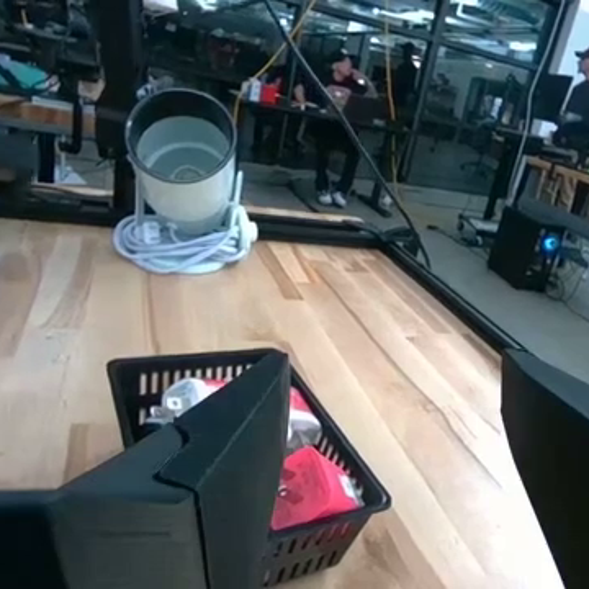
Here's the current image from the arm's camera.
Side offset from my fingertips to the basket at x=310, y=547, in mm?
33 mm left
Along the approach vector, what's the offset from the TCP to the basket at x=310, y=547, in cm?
About 9.9 cm
